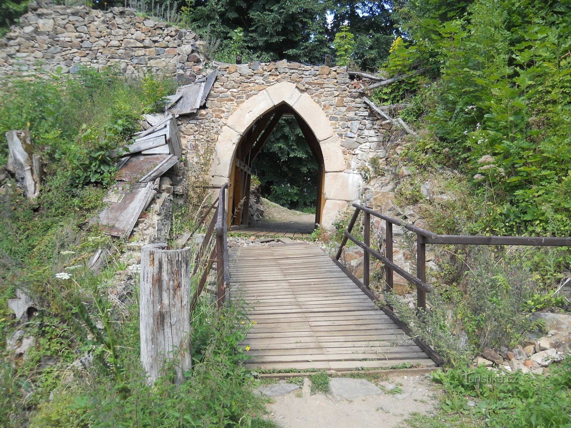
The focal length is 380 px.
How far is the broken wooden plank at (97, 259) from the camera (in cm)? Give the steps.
Opposite edges: (107, 248), (91, 270)
Actual size: about 30.7 cm
Apparent size = sqrt((107 - 91)^2 + (270 - 248)^2) = 27 px
Depth = focal length * actual size / apparent size = 380 * 30.7 / 27 = 432.1 cm
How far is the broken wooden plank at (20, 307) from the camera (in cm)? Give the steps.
Opposite edges: (9, 299), (31, 317)
Actual size: about 25.7 cm
Apparent size = sqrt((31 - 9)^2 + (317 - 299)^2) = 28 px
Depth = focal length * actual size / apparent size = 380 * 25.7 / 28 = 348.8 cm
